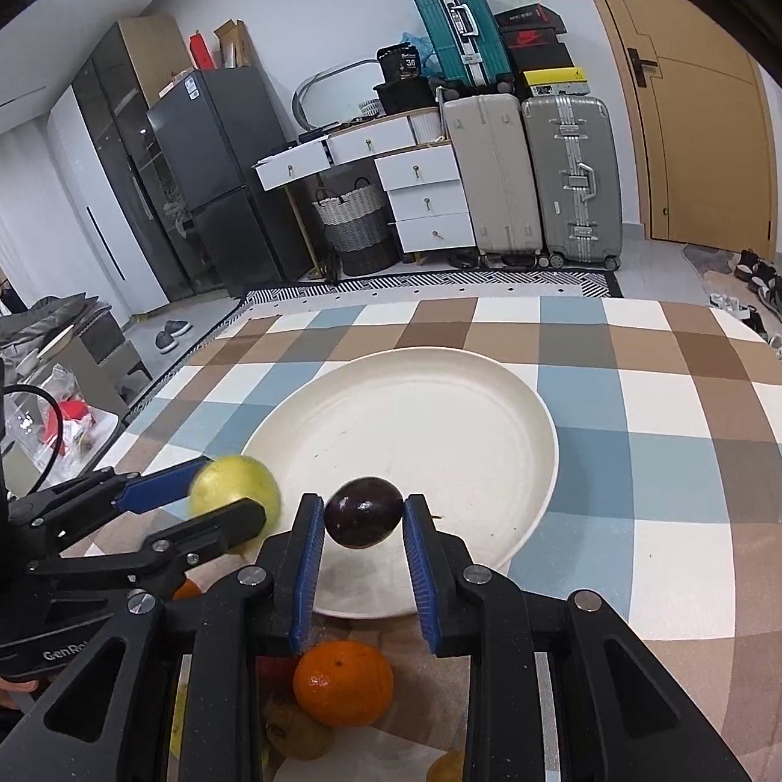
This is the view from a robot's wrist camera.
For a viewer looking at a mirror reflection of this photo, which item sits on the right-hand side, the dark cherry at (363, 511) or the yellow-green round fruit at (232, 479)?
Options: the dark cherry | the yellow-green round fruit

the yellow-green round fruit

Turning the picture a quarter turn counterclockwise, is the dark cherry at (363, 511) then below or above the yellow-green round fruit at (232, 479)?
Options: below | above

above

